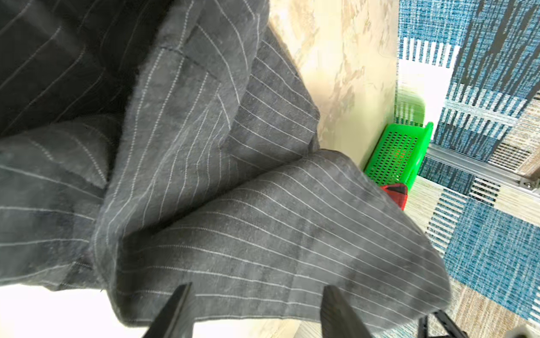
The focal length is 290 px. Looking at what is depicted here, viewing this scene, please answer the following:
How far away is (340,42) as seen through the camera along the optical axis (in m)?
0.359

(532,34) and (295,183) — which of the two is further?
(532,34)

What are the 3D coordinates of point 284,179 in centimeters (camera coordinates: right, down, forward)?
(1.2, 0.7, 25.6)

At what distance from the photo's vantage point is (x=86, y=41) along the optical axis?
11.8 centimetres

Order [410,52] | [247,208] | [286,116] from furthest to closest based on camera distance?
1. [410,52]
2. [286,116]
3. [247,208]

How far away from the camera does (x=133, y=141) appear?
0.114 meters

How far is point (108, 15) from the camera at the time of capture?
12.8 centimetres

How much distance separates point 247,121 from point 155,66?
0.386ft

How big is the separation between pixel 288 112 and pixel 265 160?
0.148 ft

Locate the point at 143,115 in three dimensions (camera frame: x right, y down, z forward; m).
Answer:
(-0.052, -0.021, 0.113)

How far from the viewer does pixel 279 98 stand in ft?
0.765

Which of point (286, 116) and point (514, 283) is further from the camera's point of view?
point (514, 283)

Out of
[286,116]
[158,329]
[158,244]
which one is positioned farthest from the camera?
[286,116]

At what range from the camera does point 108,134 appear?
0.111 m

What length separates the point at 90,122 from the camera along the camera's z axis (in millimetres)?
108

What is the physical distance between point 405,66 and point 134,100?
70.5 centimetres

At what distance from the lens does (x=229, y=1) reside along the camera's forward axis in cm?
12.1

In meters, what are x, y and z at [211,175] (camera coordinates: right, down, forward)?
(-0.044, 0.004, 0.208)

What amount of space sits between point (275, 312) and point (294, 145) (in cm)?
13.5

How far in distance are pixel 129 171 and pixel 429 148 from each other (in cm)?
97.4

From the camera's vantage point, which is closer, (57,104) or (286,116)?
(57,104)

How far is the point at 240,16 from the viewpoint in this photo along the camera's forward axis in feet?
0.427

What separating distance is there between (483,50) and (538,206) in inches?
19.69
